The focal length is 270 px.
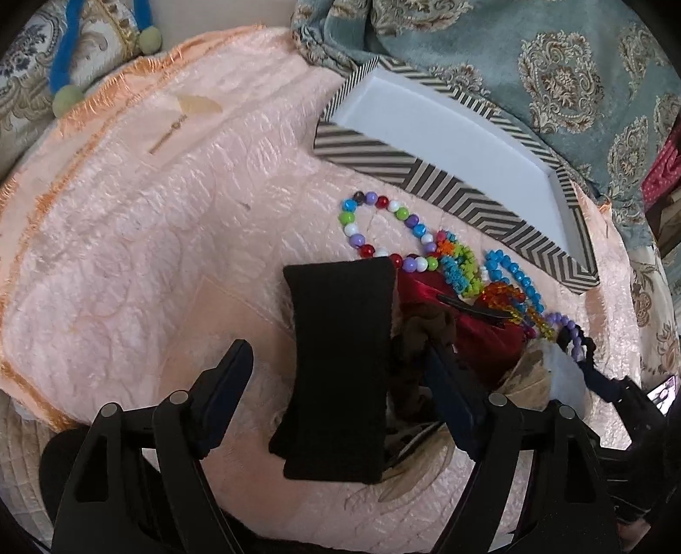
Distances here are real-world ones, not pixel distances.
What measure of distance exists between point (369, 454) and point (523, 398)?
0.084 metres

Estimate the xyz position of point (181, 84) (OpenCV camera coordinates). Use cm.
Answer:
(-19.4, -23.8, 21.9)

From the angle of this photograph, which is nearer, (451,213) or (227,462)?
(227,462)

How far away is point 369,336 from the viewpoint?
10.9 centimetres

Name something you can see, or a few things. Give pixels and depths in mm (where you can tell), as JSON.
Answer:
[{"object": "multicoloured bead bracelet", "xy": [375, 230]}, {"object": "black fabric band", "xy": [341, 343]}, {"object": "pink quilted cloth", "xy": [138, 256], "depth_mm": 118}]

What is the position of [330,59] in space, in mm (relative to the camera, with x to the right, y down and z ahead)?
(-13, -308, 285)

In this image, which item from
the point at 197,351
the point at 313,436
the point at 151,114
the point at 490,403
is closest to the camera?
the point at 490,403

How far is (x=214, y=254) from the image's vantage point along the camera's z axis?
142 mm

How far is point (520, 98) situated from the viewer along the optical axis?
11.82 inches

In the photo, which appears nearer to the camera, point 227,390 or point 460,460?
point 227,390

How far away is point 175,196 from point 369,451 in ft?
0.543

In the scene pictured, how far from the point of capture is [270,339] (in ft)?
0.434

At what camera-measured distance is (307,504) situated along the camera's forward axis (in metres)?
0.106

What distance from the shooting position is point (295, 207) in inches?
6.74

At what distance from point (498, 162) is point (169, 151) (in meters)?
0.366

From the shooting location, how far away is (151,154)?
0.172m

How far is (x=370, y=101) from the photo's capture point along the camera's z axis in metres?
0.262

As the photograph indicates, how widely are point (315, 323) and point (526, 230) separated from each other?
0.628ft
